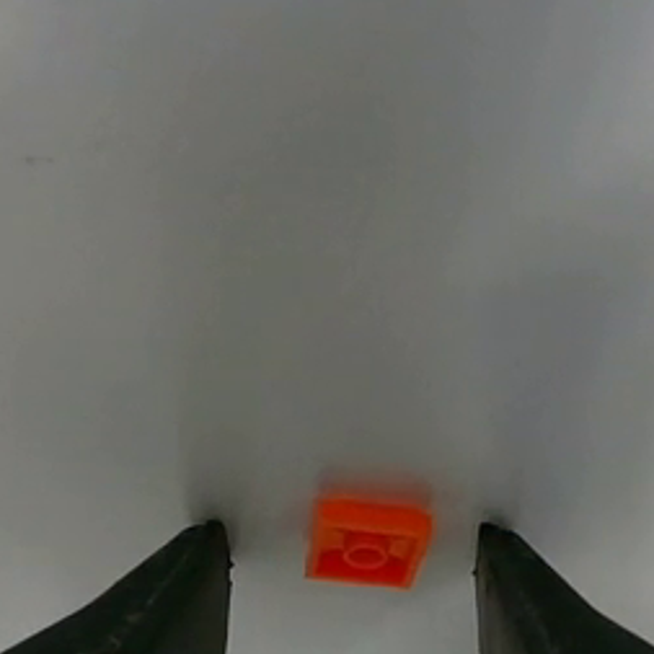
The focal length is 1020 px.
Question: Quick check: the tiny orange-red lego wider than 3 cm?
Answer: no

